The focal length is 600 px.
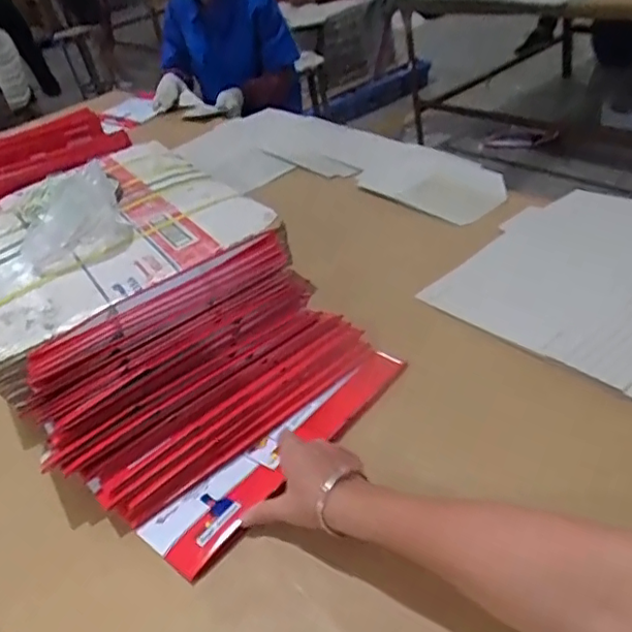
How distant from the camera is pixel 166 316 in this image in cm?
73.4

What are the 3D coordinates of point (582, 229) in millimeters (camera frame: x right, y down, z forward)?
(401, -130, 900)

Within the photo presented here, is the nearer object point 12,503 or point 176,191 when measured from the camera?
point 12,503

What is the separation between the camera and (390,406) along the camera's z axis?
0.714 meters

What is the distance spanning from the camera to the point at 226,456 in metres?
0.672

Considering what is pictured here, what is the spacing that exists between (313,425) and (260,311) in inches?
6.46

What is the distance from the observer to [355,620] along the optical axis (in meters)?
0.511

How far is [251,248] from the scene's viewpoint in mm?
820

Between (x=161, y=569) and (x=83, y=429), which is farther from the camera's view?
(x=83, y=429)

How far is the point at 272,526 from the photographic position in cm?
58.1

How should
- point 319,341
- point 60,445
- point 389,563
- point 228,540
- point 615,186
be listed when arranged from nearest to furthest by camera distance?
point 389,563 < point 228,540 < point 60,445 < point 319,341 < point 615,186

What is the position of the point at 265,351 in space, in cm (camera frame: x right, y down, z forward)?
(-6.2, 4.4, 73.8)

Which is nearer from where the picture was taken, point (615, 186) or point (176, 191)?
point (176, 191)

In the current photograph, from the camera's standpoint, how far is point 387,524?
1.591 ft

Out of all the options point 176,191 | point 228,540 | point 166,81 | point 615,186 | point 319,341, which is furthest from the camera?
point 615,186

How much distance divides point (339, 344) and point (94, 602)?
15.14 inches

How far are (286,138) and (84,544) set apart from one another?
1067 millimetres

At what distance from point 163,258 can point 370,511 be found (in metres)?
0.489

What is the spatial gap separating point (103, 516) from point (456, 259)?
704 millimetres

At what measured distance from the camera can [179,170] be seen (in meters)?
1.096

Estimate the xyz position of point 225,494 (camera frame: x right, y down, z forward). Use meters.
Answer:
(-0.096, 0.189, 0.636)

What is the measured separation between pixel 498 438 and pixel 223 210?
1.767 ft

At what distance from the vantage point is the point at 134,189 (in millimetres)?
1033
